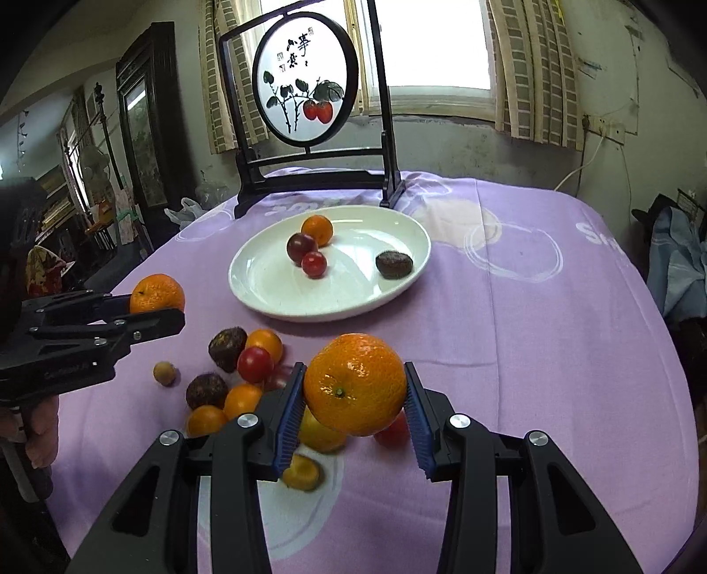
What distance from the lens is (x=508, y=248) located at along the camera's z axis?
0.33 m

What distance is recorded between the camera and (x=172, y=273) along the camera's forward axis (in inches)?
15.84

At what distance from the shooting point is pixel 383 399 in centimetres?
9.4

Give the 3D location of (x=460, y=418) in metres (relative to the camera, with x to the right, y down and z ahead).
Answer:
(0.032, 0.036, 0.074)

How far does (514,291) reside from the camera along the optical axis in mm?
271

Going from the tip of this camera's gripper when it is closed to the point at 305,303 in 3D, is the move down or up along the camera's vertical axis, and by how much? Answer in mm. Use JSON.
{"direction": "up", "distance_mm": 34}

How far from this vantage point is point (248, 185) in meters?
0.57

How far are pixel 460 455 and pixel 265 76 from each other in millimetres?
672

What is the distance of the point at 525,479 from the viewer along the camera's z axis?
52 mm

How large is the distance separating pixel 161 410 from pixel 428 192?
553 mm

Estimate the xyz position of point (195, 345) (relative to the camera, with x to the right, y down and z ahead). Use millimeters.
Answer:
(-184, 51, 275)

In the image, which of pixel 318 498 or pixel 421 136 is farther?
pixel 421 136

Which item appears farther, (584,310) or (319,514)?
(584,310)

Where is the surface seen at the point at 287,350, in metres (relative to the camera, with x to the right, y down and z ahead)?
(-0.065, 0.048, 0.257)

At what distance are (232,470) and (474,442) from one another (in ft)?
0.21

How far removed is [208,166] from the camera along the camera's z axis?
1327 millimetres

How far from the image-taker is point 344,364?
3.90 inches

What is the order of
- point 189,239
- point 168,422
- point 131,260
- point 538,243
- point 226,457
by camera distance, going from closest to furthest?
1. point 226,457
2. point 168,422
3. point 538,243
4. point 189,239
5. point 131,260

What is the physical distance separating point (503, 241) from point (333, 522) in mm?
382

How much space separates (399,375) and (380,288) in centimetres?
20.4

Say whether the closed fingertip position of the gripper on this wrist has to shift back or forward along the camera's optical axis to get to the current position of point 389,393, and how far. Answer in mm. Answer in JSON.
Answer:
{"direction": "back", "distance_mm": 34}

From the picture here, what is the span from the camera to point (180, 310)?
149 mm

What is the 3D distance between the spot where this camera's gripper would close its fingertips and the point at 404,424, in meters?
0.07

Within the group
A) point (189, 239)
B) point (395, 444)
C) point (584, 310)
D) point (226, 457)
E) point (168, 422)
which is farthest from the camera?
point (189, 239)

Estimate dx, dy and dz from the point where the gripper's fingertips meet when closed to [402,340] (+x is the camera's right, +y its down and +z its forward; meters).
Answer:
(0.043, 0.001, 0.122)

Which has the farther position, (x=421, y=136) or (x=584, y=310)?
(x=421, y=136)

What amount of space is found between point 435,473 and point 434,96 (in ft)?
3.78
